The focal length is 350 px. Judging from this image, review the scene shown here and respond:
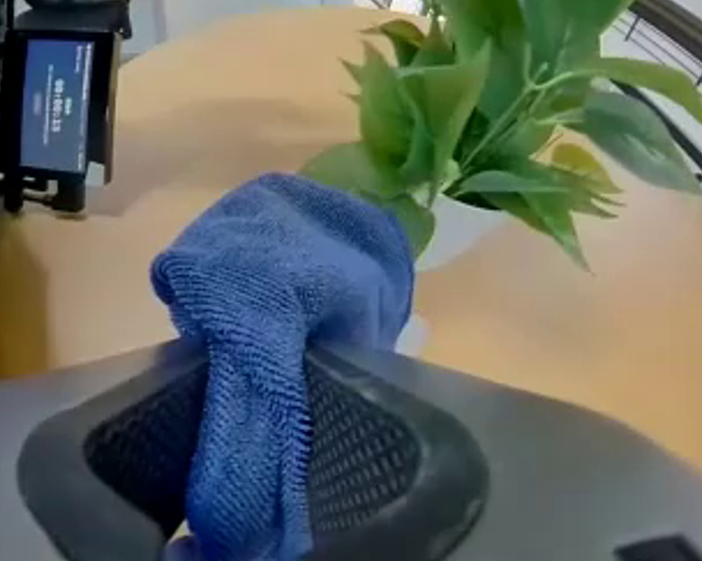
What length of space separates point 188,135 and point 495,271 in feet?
0.990

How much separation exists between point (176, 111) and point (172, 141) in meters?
0.049

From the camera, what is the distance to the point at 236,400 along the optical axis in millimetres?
98

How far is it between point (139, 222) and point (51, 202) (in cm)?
7.4

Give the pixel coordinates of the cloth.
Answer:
(271, 335)

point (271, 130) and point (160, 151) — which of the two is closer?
point (160, 151)

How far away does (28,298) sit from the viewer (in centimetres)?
18.1

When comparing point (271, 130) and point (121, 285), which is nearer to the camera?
point (121, 285)

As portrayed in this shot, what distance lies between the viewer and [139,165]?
0.256 metres

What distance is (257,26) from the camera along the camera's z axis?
431 mm

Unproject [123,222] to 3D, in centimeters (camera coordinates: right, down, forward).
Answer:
(-17.1, -3.5, 22.8)

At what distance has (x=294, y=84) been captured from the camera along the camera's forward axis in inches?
14.58

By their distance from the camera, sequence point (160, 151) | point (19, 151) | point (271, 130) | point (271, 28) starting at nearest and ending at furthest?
point (19, 151) < point (160, 151) < point (271, 130) < point (271, 28)

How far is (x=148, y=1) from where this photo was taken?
46.54 inches

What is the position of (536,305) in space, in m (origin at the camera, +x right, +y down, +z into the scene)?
(0.152, 0.026, 0.294)

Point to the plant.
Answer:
[490, 12]

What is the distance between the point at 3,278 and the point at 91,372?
210 mm

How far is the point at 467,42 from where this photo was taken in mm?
138

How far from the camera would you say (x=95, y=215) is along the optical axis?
0.222m
